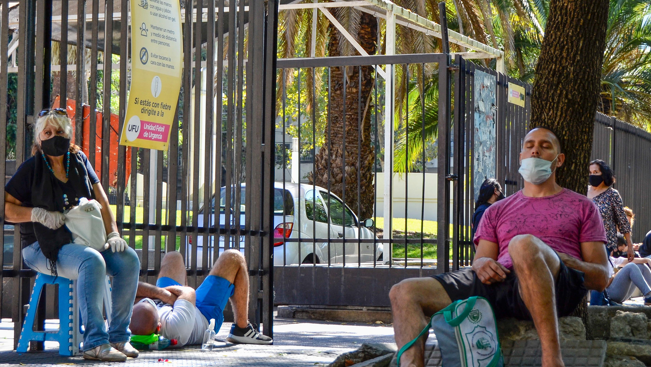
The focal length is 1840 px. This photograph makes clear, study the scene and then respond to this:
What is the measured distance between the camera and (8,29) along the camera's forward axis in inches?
498

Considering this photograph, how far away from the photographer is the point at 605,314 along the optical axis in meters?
11.7

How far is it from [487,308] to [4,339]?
549 centimetres

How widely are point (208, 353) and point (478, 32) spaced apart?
91.1ft

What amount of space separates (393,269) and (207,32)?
695cm

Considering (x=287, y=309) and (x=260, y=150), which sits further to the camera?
(x=287, y=309)

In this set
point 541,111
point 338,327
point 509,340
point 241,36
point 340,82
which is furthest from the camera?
point 340,82

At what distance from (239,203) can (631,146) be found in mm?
16207

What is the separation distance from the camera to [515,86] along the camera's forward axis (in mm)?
21187

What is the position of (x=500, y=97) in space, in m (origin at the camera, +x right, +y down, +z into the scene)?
(1.95, -0.96, 20.44)

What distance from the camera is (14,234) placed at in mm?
13424

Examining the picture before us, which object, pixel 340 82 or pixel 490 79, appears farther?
pixel 340 82

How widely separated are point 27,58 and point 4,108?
34 centimetres

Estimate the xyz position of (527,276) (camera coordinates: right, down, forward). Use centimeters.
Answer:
(95, 43, 859)

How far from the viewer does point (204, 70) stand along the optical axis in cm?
2475

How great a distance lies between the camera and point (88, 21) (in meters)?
21.3

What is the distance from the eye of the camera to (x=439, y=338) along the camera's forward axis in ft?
28.5

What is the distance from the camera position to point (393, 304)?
29.4 ft

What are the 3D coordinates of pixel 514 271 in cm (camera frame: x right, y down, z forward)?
(94, 44, 911)

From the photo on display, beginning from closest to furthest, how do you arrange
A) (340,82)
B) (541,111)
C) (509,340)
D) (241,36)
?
(509,340) < (541,111) < (241,36) < (340,82)

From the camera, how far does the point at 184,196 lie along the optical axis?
1316cm

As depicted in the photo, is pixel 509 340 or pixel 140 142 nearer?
pixel 509 340

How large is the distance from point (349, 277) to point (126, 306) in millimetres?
8814
